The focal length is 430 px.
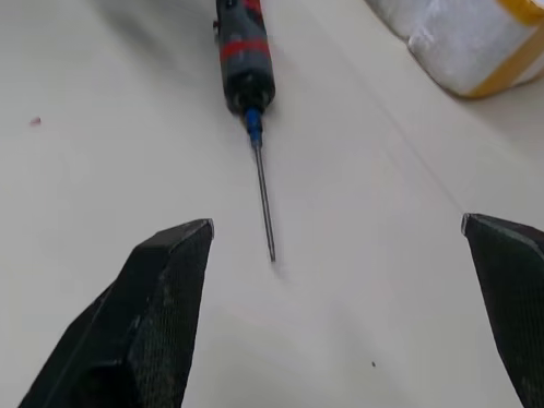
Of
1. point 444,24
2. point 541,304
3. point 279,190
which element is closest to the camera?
point 541,304

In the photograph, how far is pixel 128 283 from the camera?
6.9 centimetres

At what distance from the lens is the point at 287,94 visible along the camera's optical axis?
30.8 centimetres

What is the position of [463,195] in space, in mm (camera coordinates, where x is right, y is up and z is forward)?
(140, 6, 307)

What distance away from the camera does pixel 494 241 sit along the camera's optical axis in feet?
0.285

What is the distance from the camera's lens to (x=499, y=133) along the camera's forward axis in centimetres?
35.4

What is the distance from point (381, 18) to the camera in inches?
15.18

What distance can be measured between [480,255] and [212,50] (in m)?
0.262

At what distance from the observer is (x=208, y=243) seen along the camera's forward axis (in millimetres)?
103

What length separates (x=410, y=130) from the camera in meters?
0.327

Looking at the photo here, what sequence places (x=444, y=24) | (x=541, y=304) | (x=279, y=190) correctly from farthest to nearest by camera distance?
(x=444, y=24)
(x=279, y=190)
(x=541, y=304)

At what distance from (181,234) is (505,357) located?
0.222 feet

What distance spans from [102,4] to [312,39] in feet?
0.521

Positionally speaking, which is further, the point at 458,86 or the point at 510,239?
the point at 458,86

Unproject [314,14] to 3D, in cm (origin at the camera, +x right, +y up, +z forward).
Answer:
(3.6, 16.3, 36.4)

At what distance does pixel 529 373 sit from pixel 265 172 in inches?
8.17

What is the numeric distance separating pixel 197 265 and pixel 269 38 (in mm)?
279

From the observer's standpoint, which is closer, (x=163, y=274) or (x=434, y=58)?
(x=163, y=274)

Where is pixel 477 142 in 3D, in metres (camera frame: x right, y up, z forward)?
(0.169, 0.051, 0.341)

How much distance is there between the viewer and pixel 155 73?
0.933 ft

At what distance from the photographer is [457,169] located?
0.319 meters

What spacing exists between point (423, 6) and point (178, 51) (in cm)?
20.4
